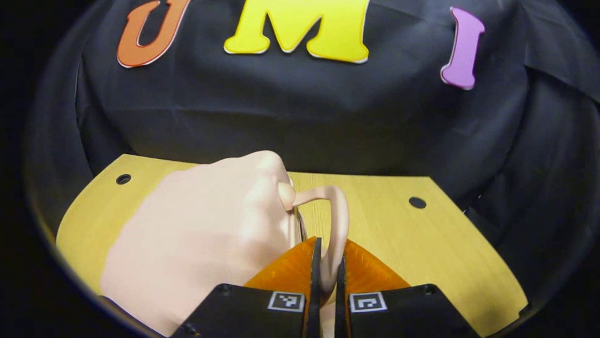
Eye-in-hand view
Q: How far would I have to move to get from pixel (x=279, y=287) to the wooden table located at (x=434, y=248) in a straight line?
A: distance from pixel (x=279, y=287) to the wooden table located at (x=434, y=248) is roughly 38.2 centimeters
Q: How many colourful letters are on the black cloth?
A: There are three colourful letters.
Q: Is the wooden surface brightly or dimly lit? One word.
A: Brightly
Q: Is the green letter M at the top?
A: The M is yellow, not green.
